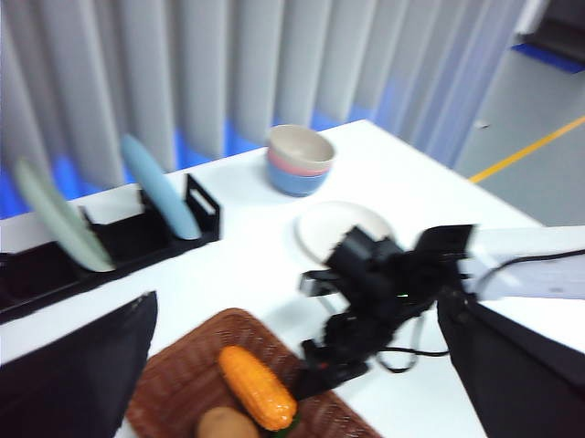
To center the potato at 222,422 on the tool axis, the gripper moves 85mm left and 299mm down.
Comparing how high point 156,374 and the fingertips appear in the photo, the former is lower.
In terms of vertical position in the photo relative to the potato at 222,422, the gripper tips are further up.
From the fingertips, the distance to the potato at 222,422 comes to 391mm.
